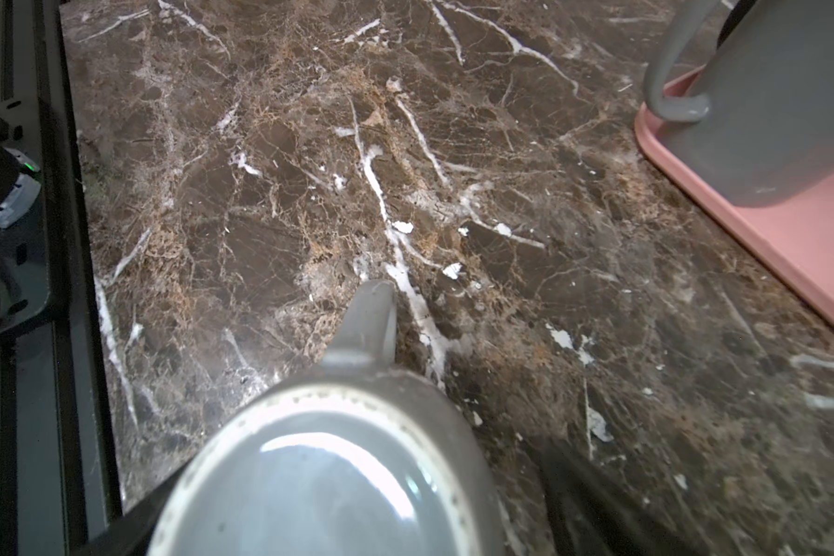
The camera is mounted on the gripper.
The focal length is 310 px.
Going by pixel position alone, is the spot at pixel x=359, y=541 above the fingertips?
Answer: no
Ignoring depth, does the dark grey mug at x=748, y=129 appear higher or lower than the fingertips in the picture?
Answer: higher
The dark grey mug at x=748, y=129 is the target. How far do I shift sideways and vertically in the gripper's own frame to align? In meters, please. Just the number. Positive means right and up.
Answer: [0.173, 0.080]
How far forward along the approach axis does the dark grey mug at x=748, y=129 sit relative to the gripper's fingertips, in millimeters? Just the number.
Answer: 98
